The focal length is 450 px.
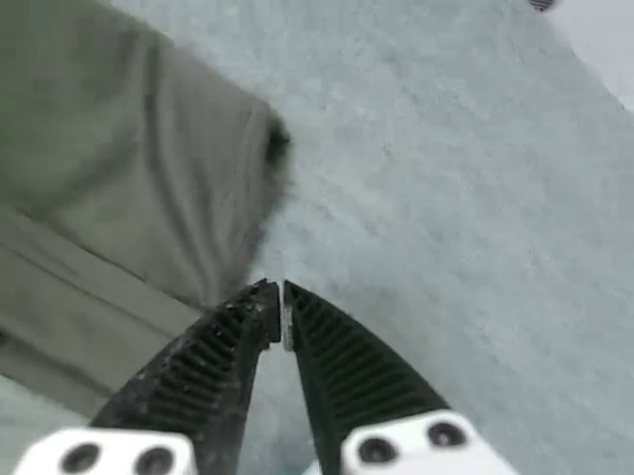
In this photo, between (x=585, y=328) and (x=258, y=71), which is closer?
(x=258, y=71)

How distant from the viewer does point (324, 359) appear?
10.0 cm

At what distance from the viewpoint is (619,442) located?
0.342 metres

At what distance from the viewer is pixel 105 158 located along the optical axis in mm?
241

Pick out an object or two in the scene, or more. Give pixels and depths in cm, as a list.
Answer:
- shirt [119, 177]: 24.1 cm

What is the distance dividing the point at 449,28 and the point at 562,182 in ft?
0.497

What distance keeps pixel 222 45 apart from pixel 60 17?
8.7 centimetres

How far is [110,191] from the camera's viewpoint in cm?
23.9

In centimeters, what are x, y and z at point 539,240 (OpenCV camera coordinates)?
(17.3, 0.8, 34.3)

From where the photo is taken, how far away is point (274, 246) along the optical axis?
0.266m

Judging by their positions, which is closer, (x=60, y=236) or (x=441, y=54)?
(x=60, y=236)

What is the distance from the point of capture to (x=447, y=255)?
1.018ft

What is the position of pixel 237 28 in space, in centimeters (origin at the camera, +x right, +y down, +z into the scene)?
(-4.6, -12.5, 27.9)

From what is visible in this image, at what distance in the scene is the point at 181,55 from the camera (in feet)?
0.864

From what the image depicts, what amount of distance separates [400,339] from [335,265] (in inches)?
2.53

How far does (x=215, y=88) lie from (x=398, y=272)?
162 millimetres

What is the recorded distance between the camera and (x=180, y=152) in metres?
0.254

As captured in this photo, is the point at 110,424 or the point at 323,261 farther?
the point at 323,261
